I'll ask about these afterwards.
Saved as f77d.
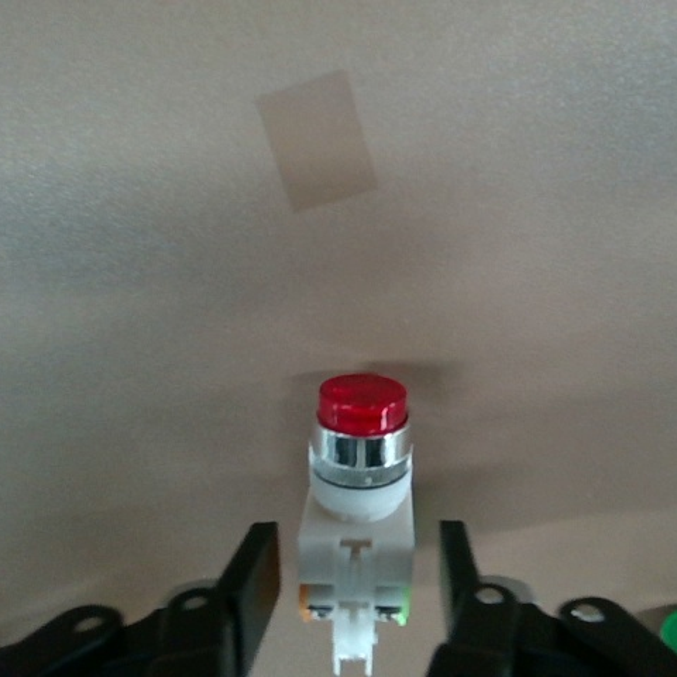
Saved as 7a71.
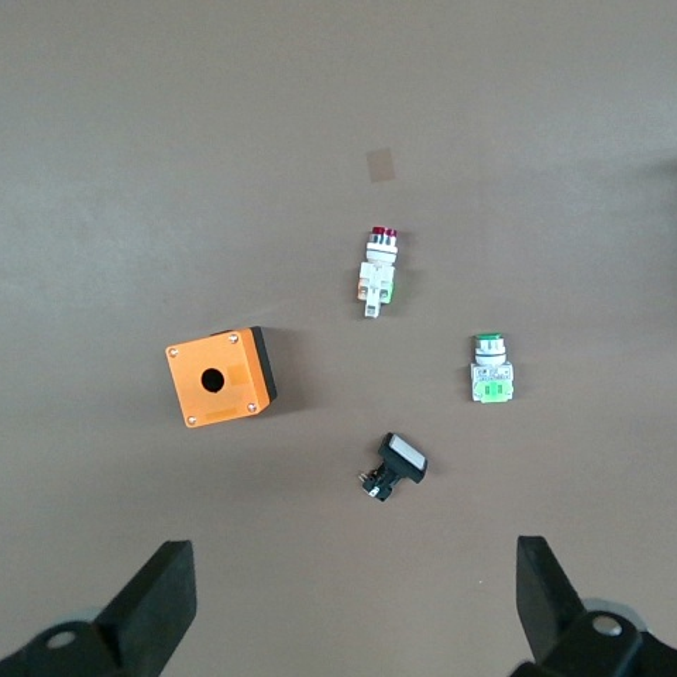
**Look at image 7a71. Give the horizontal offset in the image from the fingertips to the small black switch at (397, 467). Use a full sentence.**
Laterally, the small black switch at (397, 467) lies away from the gripper tips by 0.5 inches right.

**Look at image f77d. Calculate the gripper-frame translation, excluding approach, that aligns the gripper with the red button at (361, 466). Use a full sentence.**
To point right at the red button at (361, 466), I need to shift 0.1 inches right and 1.3 inches up.

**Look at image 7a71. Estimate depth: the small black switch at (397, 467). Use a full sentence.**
The small black switch at (397, 467) is at a depth of 20.5 inches.

